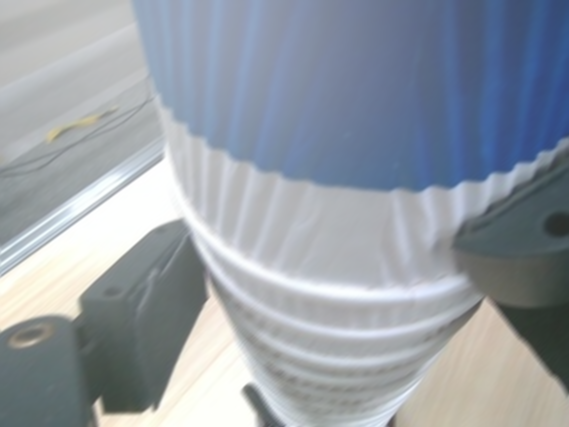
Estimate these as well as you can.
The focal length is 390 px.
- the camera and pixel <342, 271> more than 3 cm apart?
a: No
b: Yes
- b
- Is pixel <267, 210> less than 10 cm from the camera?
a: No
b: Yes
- b
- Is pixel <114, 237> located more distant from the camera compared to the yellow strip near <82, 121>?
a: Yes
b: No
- b
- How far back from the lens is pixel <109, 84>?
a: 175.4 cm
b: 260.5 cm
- a
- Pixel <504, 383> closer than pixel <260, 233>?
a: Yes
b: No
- b
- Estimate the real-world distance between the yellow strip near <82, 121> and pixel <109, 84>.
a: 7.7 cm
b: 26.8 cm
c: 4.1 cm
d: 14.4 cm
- b
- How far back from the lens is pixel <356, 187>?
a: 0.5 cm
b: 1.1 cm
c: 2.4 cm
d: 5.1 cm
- d
